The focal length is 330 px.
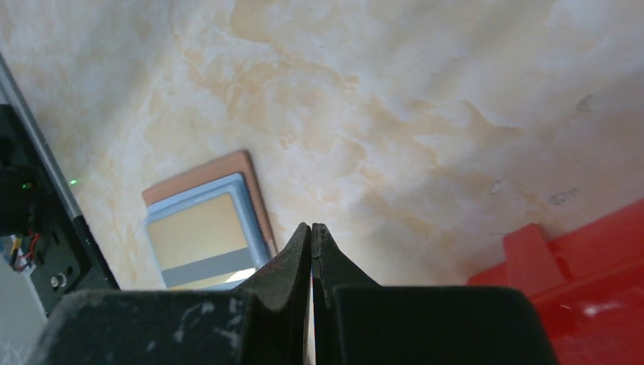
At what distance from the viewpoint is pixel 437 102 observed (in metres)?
0.154

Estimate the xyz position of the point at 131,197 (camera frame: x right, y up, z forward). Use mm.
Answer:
(-155, -10, 265)

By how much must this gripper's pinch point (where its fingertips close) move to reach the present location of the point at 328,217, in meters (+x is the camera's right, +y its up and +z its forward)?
(0.007, 0.002, 0.037)

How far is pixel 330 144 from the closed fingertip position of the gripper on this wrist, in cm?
5.4

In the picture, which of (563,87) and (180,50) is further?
(180,50)

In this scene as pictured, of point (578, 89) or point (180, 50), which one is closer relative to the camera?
point (578, 89)

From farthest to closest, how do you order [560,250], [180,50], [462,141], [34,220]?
1. [34,220]
2. [180,50]
3. [462,141]
4. [560,250]

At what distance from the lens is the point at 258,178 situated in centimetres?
20.5

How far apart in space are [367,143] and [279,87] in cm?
6.4

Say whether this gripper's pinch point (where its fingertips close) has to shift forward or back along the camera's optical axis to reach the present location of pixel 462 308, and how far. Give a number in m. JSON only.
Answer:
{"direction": "back", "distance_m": 0.116}

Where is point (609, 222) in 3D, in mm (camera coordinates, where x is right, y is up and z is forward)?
(111, -15, 126)

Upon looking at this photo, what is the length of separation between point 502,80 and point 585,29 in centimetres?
3.3

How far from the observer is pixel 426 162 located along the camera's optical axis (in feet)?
0.522

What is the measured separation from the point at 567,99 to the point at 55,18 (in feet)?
1.260

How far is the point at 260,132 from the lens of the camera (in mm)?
201

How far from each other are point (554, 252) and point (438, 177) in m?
0.055

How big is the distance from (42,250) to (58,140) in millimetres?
111

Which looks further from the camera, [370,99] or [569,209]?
[370,99]

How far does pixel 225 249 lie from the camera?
20.7cm

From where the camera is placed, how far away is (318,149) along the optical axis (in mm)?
184

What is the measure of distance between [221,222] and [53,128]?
0.753 feet

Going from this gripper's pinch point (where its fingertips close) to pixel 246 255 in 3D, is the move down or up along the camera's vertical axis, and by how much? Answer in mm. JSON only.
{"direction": "down", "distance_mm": 23}

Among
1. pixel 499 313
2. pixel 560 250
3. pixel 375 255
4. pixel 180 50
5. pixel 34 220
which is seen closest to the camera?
pixel 499 313

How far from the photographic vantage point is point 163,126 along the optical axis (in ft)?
0.782

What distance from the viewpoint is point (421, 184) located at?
0.530 feet

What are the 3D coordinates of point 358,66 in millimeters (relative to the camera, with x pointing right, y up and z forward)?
(18, 61, 169)

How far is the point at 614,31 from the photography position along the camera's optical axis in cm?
12.3
